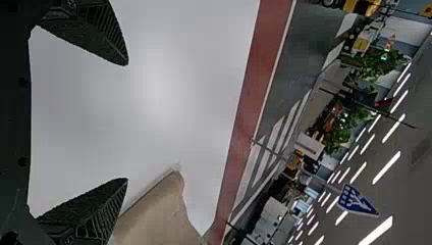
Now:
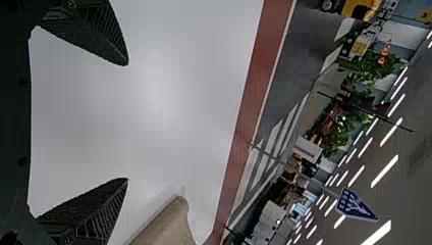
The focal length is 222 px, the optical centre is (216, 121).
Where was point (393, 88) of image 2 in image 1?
[396, 84]
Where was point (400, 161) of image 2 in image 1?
[402, 158]
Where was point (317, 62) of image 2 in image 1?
[318, 59]
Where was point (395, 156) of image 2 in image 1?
[397, 153]
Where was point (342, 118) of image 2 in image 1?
[345, 115]
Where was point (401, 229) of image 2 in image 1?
[402, 225]
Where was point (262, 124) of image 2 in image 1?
[263, 120]
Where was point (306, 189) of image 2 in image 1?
[307, 186]
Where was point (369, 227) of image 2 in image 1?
[370, 223]
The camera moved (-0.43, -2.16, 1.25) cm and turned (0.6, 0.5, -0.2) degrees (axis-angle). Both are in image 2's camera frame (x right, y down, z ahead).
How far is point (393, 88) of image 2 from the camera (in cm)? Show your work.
Match in image 1: (396, 84)
Lens distortion: small
Corrected for the turn = (396, 84) rotated by (-0.6, -0.5, 0.2) degrees = (393, 87)
Disparity in y = 87 - 88 = -1 px, too small to triangulate
Estimated depth: about 855.9 cm
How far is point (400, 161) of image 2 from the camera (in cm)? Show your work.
Match in image 1: (402, 158)
Lens distortion: small
Corrected for the turn = (402, 158) rotated by (-0.6, -0.5, 0.2) degrees = (399, 161)
Disparity in x = 399 - 400 = -1 px, too small to triangulate
Estimated depth: about 497.5 cm
